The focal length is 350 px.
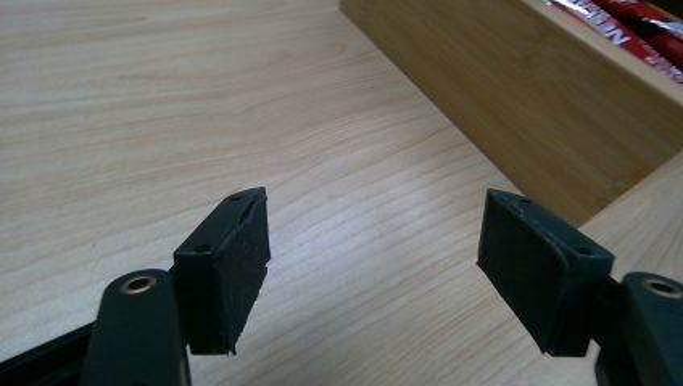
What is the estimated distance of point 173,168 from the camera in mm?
161

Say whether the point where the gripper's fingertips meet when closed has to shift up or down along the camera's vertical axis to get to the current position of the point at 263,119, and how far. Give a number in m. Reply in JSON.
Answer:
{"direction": "up", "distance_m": 0.047}

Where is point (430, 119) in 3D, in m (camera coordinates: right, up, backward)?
(0.054, 0.045, -0.213)

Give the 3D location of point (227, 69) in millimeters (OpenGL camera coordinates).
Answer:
(-68, 74, -209)

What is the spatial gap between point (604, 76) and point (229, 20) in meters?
0.221

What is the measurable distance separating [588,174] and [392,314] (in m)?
0.106

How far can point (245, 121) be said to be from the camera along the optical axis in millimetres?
186

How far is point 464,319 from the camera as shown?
14.0cm

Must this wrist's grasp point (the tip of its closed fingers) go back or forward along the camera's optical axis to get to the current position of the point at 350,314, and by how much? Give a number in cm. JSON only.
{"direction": "forward", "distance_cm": 2.1}

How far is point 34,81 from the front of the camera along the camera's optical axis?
17.8 cm

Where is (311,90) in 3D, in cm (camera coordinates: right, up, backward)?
(-1.8, 6.2, -21.0)

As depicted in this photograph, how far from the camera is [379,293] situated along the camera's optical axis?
14.2 centimetres

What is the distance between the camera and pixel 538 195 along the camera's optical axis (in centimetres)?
17.8

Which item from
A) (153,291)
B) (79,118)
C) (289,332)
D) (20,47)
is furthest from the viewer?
(20,47)

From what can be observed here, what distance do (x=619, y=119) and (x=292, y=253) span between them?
0.461ft

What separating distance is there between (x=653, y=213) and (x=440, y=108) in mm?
132

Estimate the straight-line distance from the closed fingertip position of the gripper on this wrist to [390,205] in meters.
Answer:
0.058

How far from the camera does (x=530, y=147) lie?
173 millimetres

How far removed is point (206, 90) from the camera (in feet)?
0.640

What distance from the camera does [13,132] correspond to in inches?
6.19

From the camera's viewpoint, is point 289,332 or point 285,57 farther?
point 285,57

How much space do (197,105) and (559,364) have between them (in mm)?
205

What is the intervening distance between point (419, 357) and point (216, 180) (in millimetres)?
114

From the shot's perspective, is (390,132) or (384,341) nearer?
(384,341)

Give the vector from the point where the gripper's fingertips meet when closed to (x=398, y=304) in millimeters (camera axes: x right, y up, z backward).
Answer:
(13, -37, -26)

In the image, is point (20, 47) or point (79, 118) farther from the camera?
point (20, 47)

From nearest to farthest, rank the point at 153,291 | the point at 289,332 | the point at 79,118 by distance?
1. the point at 153,291
2. the point at 289,332
3. the point at 79,118
